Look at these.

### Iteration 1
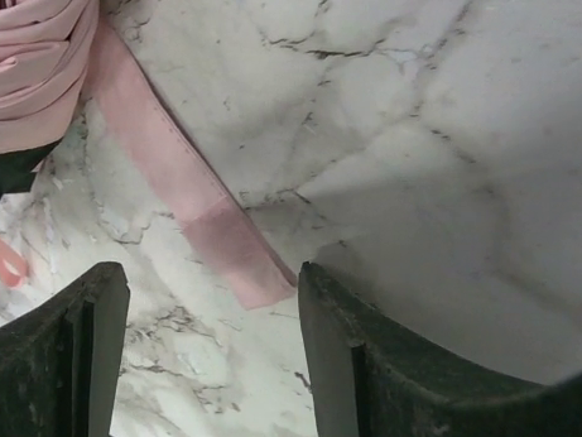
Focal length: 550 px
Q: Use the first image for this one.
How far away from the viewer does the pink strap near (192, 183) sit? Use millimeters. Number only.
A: 166

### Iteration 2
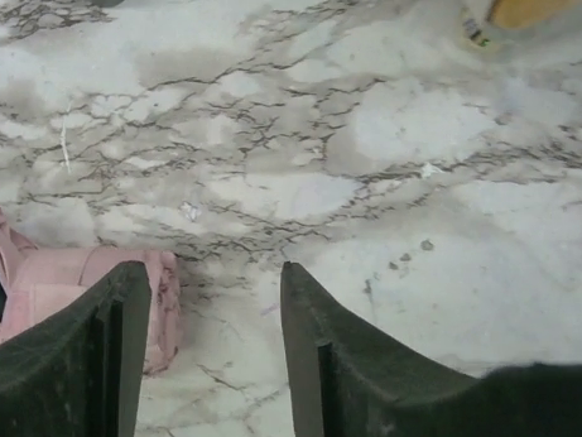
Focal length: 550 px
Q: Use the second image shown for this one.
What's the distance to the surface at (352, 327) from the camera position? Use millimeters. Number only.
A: 98
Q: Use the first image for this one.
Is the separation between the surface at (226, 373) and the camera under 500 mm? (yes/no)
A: yes
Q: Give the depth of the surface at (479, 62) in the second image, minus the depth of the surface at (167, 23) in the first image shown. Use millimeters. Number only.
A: 142
